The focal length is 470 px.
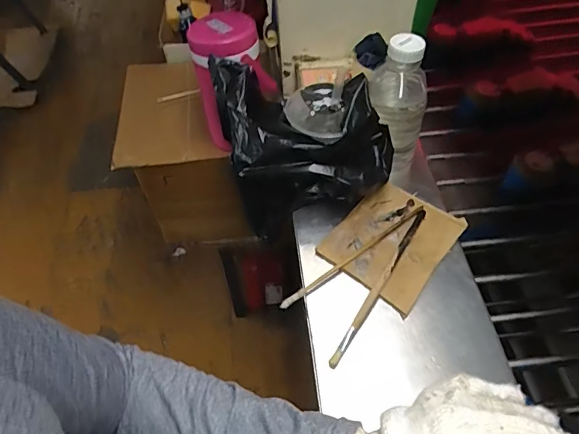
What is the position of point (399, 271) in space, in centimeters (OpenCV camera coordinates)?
(15.3, 7.6, 66.5)

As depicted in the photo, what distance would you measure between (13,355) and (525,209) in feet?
2.65

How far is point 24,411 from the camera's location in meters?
0.18

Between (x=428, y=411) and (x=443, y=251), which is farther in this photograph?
(x=443, y=251)

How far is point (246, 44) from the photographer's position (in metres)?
0.80

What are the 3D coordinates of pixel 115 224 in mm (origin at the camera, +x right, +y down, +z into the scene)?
(-652, 29, 1771)

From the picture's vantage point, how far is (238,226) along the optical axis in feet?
3.77

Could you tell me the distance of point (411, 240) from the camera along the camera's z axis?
0.70m

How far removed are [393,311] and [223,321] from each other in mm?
1021

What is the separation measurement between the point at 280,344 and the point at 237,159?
963 mm

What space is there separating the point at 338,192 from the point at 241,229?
1.607ft

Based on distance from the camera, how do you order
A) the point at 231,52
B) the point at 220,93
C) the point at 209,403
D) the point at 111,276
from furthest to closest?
1. the point at 111,276
2. the point at 231,52
3. the point at 220,93
4. the point at 209,403

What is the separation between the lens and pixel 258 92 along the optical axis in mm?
747

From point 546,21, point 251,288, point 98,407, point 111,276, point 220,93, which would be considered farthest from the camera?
point 111,276

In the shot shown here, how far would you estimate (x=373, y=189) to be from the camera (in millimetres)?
725

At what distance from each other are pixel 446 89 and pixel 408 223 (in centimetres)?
43.0

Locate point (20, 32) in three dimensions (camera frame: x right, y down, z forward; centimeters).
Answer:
(-132.5, -91.2, 230.6)

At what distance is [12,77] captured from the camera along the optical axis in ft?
7.16

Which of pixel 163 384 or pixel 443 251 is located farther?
pixel 443 251

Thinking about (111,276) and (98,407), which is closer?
(98,407)

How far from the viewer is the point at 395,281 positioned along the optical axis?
656mm

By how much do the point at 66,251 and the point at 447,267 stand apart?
5.192 feet

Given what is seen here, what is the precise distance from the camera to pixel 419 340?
0.62 meters
